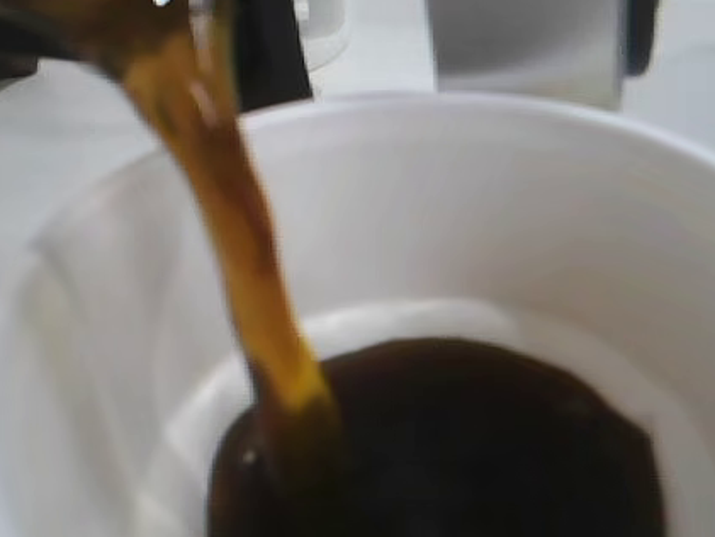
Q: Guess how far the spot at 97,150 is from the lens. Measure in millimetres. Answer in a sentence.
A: Looking through the camera, the spot at 97,150 is about 304 mm away.
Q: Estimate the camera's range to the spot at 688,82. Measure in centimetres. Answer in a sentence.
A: Measured from the camera, the spot at 688,82 is 30.0 cm away.
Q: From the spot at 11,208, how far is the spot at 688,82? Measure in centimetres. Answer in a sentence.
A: Taking depth into account, the spot at 11,208 and the spot at 688,82 are 23.7 cm apart.
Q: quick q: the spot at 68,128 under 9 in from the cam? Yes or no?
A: No.
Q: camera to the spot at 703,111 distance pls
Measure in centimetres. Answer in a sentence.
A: From the lens, the spot at 703,111 is about 28.4 cm away.
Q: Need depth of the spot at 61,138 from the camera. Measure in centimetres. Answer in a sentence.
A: In camera coordinates, the spot at 61,138 has a depth of 31.3 cm.
